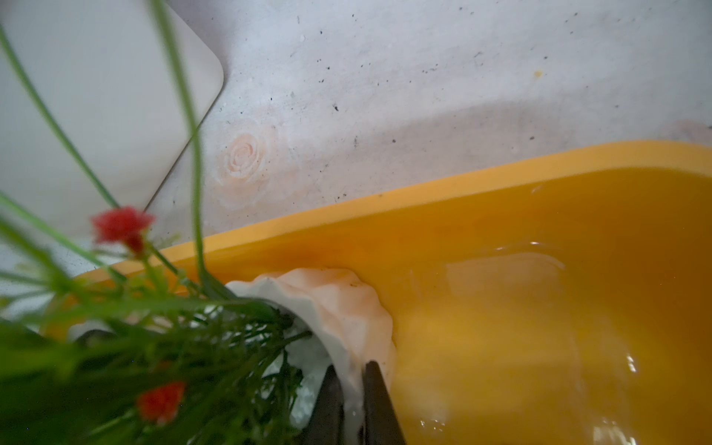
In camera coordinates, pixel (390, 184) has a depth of 0.168m.
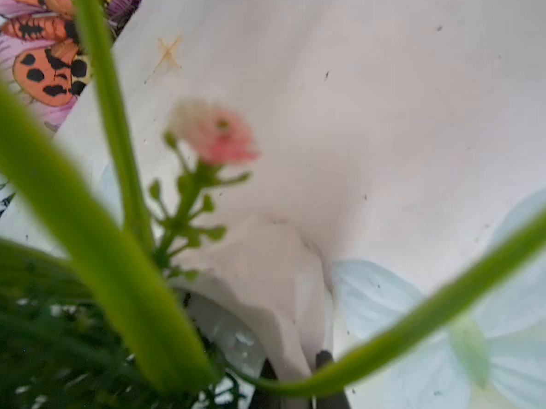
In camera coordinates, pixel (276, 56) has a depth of 0.196m.
